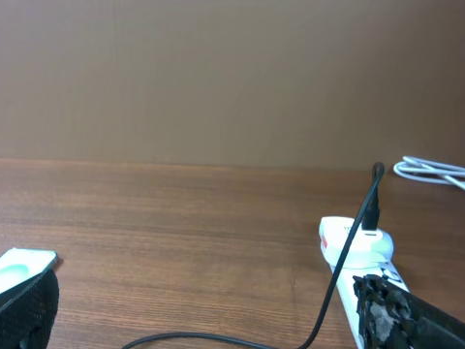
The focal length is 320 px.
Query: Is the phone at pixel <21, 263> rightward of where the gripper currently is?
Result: no
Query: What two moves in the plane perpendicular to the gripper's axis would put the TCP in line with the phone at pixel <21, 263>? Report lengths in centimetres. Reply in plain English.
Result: The sideways and vertical offset from the gripper's axis to the phone at pixel <21, 263> is 22.2 cm to the left and 17.8 cm down.
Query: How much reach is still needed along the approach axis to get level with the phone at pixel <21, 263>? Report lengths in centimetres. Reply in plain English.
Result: Along the tool axis, the phone at pixel <21, 263> sits beyond the tool tip by 21.8 cm.
